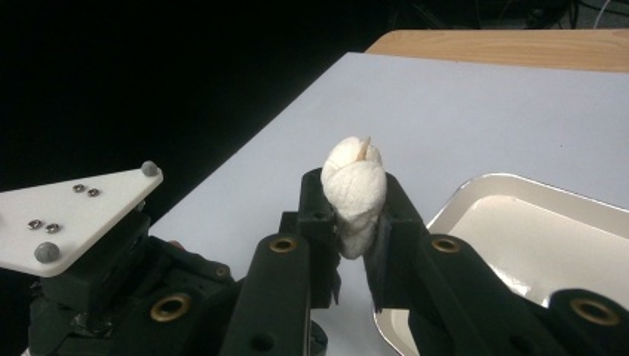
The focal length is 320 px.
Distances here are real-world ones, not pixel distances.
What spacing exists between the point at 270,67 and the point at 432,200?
757mm

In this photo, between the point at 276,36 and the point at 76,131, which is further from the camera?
the point at 276,36

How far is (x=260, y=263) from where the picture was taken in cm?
6.6

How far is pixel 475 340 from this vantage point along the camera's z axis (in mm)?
47

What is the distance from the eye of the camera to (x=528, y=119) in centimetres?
28.4

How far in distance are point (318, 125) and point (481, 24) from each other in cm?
128.2

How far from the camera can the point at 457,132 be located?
1.015ft

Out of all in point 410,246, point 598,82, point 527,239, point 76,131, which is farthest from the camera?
point 76,131

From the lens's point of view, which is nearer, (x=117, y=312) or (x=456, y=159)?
(x=117, y=312)

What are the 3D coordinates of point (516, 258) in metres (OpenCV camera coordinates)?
(0.135, 0.053, 0.212)

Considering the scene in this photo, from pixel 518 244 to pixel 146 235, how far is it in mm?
231

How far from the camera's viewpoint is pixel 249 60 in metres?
0.874

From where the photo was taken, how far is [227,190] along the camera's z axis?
423 mm

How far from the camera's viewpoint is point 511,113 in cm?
29.7

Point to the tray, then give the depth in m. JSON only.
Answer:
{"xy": [521, 215], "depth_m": 0.229}

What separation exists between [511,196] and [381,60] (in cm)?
29.7

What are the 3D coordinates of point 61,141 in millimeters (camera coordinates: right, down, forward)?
(-564, -84, 715)

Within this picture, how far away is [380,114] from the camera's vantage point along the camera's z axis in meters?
0.383
